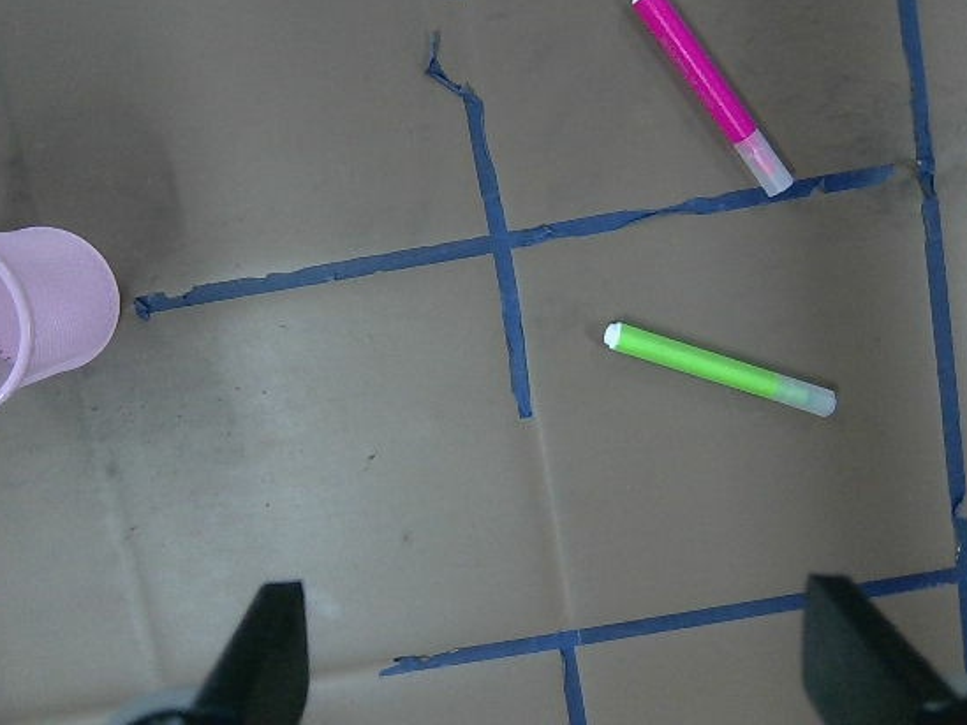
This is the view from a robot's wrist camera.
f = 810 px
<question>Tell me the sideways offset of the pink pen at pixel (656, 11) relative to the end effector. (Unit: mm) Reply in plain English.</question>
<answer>I need to move sideways to line up with the pink pen, and the move is 74 millimeters to the right.</answer>
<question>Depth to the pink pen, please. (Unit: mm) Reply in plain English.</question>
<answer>From the lens, the pink pen is about 428 millimeters away.</answer>
